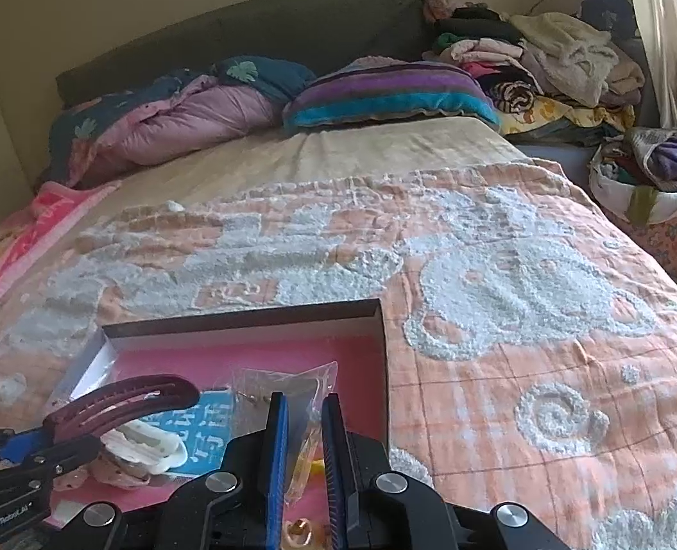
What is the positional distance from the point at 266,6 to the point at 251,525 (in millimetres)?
2183

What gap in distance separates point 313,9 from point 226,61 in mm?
755

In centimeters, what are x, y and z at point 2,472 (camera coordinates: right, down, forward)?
(-16.3, 9.4, 12.1)

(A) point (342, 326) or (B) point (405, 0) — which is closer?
(A) point (342, 326)

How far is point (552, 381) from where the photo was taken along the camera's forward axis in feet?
0.869

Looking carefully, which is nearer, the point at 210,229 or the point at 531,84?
the point at 210,229

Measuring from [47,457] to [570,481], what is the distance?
0.317 meters

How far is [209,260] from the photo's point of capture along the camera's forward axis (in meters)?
0.520

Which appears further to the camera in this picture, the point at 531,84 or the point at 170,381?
the point at 531,84

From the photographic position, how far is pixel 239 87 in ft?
3.853

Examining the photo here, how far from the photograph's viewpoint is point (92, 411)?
0.196 m

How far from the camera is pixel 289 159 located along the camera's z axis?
0.912 metres

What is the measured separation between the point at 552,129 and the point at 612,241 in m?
1.133

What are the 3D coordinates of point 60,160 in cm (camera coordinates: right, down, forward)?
(-99.6, -44.7, 113.6)

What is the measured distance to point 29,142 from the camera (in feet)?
6.671

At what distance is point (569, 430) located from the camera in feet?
0.757

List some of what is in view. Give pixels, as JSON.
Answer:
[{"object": "clear plastic packet", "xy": [292, 392]}]

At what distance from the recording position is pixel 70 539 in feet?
0.152
